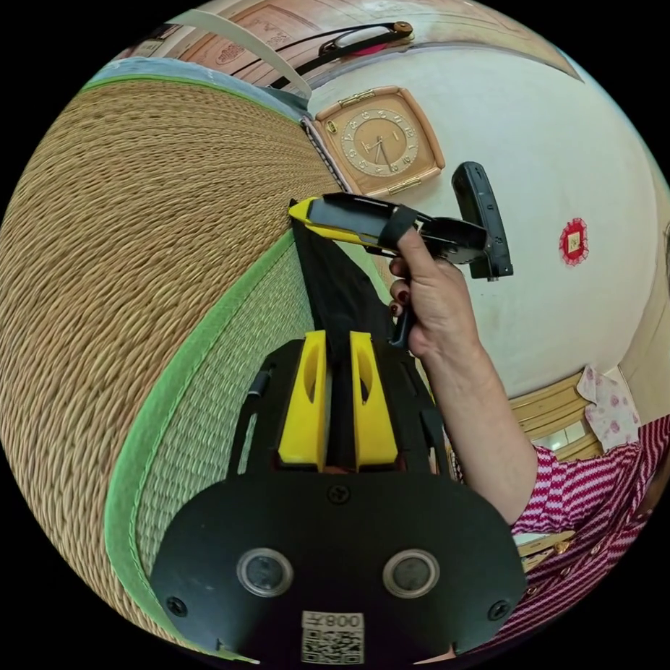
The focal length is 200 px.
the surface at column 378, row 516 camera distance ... 4.0cm.
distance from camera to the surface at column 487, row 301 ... 90.5cm.
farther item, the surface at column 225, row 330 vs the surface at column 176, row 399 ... The surface at column 225, row 330.
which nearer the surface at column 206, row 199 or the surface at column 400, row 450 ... The surface at column 400, row 450.
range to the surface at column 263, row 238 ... 17.7cm.
